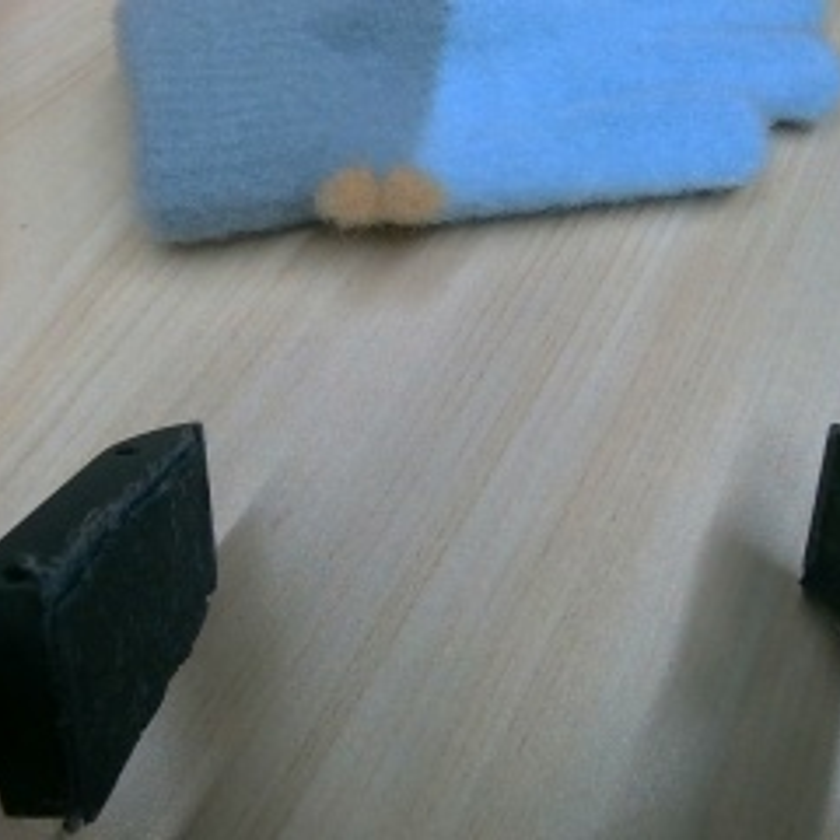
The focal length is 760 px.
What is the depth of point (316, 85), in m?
0.127
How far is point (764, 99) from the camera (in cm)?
13.8
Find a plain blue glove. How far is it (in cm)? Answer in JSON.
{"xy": [474, 96], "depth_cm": 13.3}
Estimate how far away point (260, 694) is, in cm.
9.6
